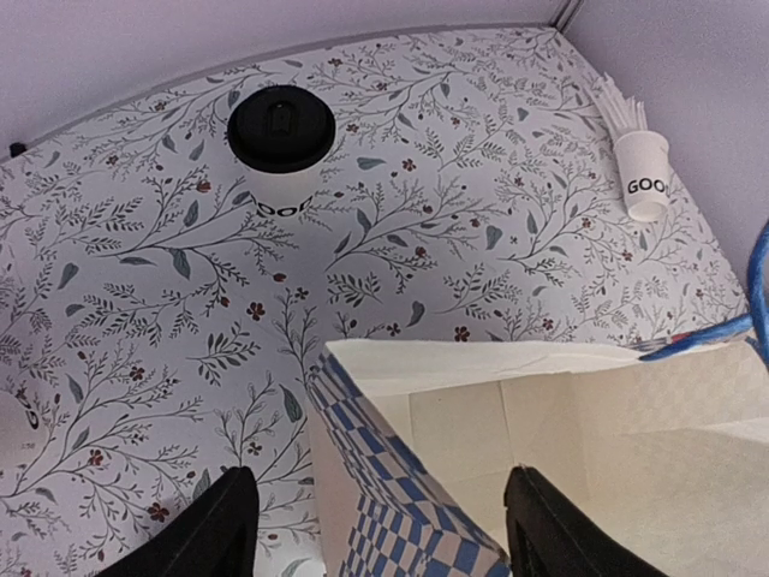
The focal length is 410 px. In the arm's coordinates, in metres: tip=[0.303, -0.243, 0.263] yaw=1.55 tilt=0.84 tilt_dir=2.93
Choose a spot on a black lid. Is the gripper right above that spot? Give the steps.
Black lid: pixel (281, 129)
Where the gripper would land: (319, 451)
Offset right in the image: about -0.050 m
Offset up in the image: about 0.234 m
Image right, in the arm's axes = (cos(yaw), sin(yaw)) = (cos(1.55), sin(1.55)) = (0.021, 1.000)
Image up, in the arm's axes = (-sin(yaw), cos(yaw)) = (-1.000, 0.021)
Move = offset right * image right + offset up * image up = -0.050 * (0.021, 1.000) + 0.234 * (-1.000, 0.021) = (-0.235, -0.045) m
Target = tip + move = (0.303, -0.243) + (-0.235, -0.045) = (0.068, -0.288) m
Distance to move = sqrt((-0.235)^2 + (-0.045)^2) = 0.239 m
Lined up (within 0.02 m)? 0.239 >= 0.02, so no
